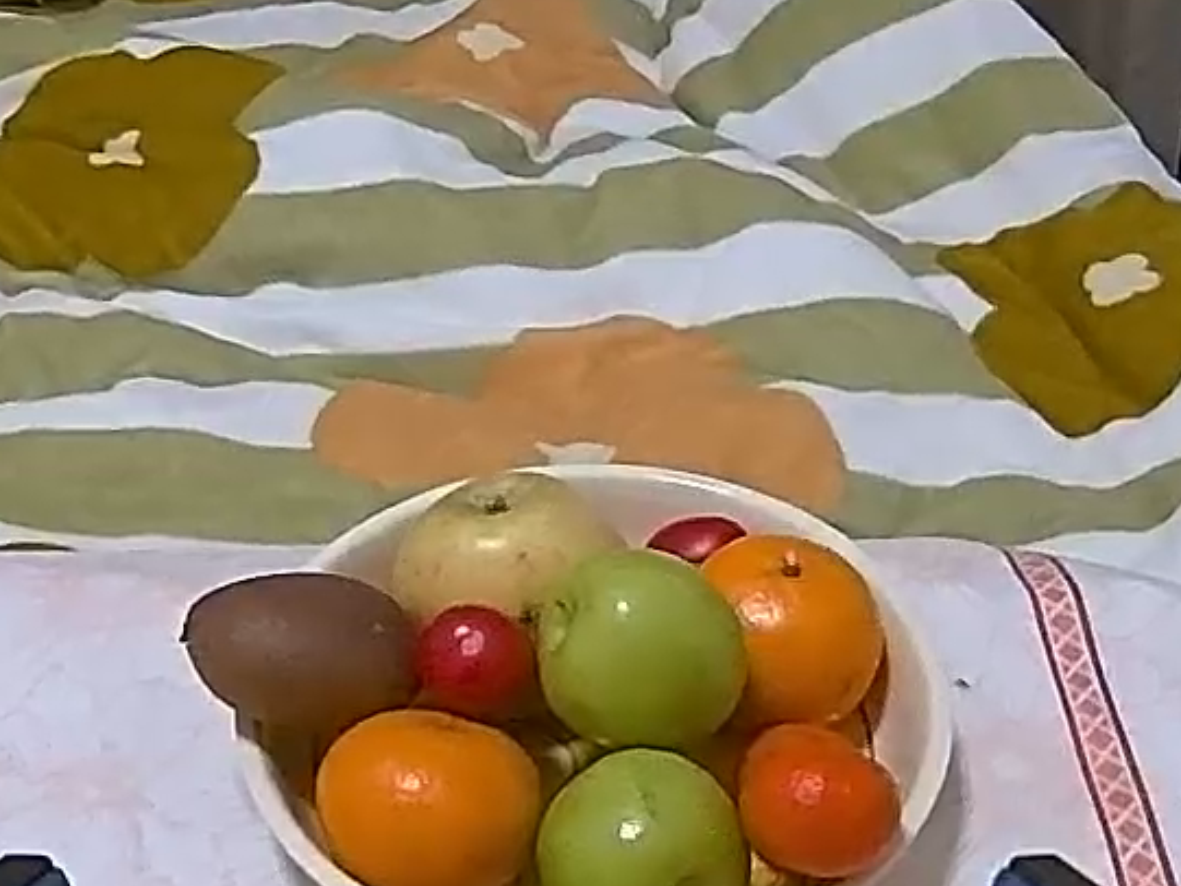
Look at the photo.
**Is the brown kiwi thinner than 2.4 centimeters across?
(a) Yes
(b) No**
(b)

**Imagine someone sliding the brown kiwi over to the yellowish apple. Right or left, in the image?
(a) left
(b) right**
(b)

